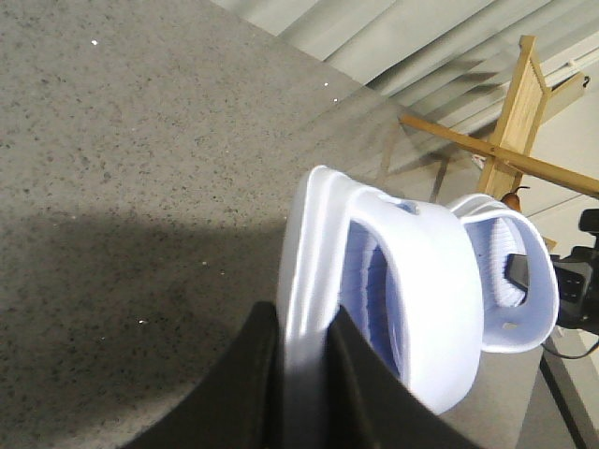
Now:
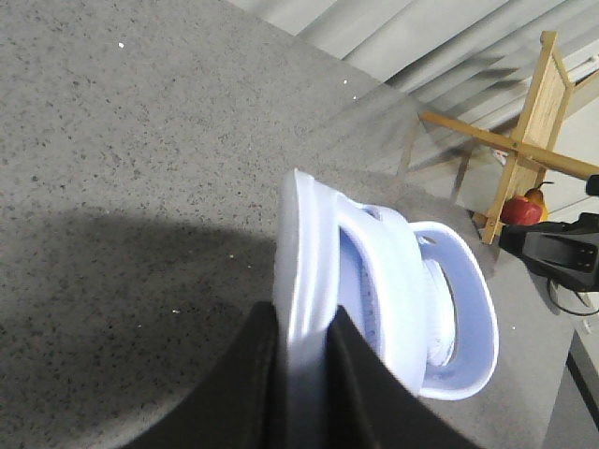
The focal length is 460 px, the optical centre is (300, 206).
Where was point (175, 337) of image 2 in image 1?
[142, 348]
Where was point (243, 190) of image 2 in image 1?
[219, 194]
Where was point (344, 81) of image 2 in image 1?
[325, 84]
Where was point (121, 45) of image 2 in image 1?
[94, 42]
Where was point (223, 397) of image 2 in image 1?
on the gripper
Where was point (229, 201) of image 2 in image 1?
[204, 206]
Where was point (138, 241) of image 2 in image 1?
[106, 248]
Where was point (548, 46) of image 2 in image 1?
[527, 50]
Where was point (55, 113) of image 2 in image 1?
[21, 113]
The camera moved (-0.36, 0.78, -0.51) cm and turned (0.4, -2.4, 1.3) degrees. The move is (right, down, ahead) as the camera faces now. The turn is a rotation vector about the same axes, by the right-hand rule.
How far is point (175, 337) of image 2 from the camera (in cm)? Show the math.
Same point in image 1: (142, 348)
Lens distortion: small
Without the rotation = (142, 348) rotated by (-0.4, 2.4, -1.3) degrees = (166, 353)
Disparity in y = 353 − 337 = 16 px
Pixels from centre = 353 − 206 = 147 px
Depth = (focal length × move down − pixels from centre × move ahead) / disparity = (460 × 0.78 − 147 × (-0.51)) / 16 = (358.8 − (-74.97)) / 16 = 433.77 / 16 = 27.1 cm
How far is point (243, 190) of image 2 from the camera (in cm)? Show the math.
Same point in image 1: (219, 194)
Lens distortion: small
Without the rotation = (219, 194) rotated by (-0.4, 2.4, -1.3) degrees = (239, 199)
Disparity in y = 199 − 190 = 9 px, too small to triangulate
Depth by eye ≈ 38.0 cm
